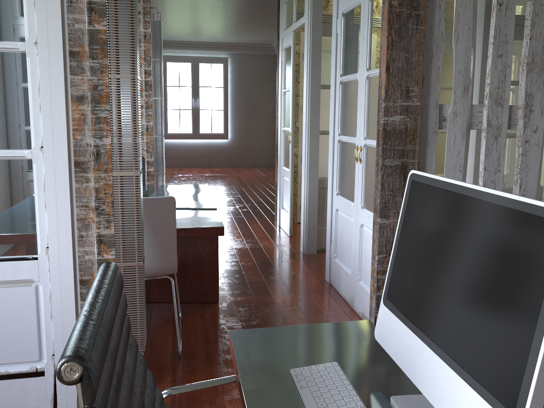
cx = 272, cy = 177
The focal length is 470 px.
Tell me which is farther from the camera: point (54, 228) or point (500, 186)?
point (500, 186)

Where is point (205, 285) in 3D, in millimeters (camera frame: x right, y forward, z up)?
(-472, 3332, -764)

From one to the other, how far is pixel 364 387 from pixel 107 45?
159 centimetres

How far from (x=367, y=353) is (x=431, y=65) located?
55.7 inches

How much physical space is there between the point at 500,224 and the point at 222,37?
34.1 feet

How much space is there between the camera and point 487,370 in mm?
756

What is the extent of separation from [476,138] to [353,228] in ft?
4.55

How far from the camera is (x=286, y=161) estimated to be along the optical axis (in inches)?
209

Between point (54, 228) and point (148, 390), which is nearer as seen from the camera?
point (148, 390)

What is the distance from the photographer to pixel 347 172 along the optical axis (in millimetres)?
3372

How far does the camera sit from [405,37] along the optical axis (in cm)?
205

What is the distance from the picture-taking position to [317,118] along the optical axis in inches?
172

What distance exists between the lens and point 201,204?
354 centimetres

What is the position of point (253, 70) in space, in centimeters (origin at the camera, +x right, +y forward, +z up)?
(-45, 1163, 265)

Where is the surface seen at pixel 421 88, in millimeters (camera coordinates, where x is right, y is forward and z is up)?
(668, 2101, 396)

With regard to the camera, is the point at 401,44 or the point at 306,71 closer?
the point at 401,44

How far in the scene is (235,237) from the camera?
5.13m

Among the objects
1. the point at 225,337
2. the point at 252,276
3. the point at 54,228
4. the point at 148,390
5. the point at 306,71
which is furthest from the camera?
the point at 306,71

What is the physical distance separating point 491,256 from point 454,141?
154 cm

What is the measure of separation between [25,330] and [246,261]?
2404 millimetres

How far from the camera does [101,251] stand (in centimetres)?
202

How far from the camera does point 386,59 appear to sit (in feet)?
6.73

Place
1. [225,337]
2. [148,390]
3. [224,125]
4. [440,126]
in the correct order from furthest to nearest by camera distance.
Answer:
1. [224,125]
2. [225,337]
3. [440,126]
4. [148,390]
